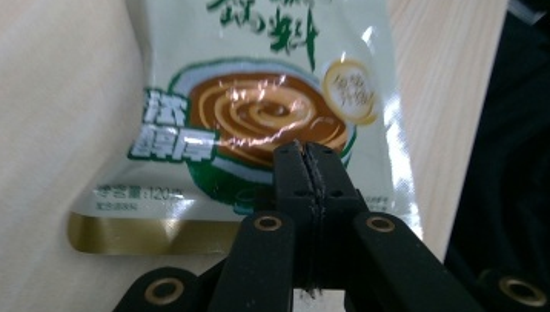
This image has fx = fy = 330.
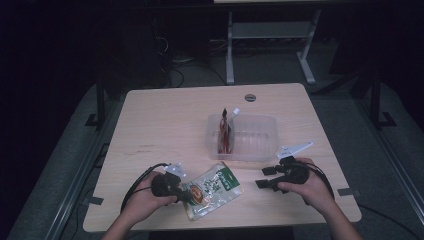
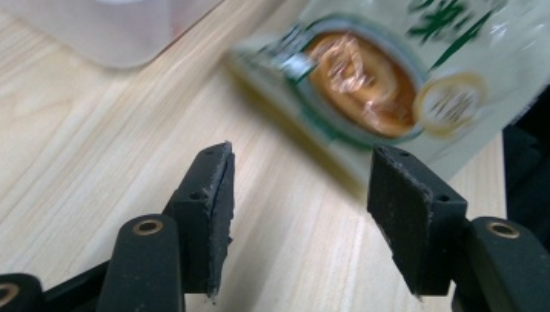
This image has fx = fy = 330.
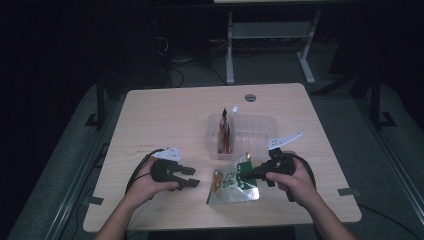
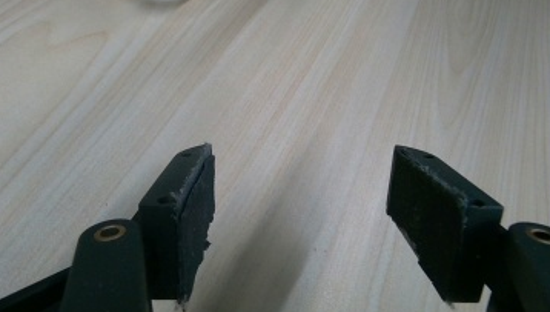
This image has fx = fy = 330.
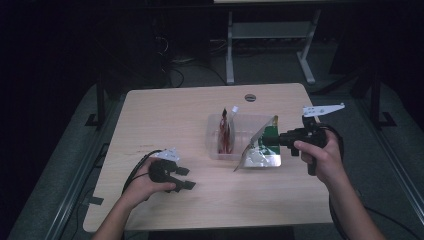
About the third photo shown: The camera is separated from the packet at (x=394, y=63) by 150 millimeters.
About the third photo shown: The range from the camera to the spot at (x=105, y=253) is 129 millimeters.
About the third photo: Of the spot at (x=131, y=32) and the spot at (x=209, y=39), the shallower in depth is the spot at (x=131, y=32).
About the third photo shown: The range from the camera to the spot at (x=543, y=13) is 136 millimeters.
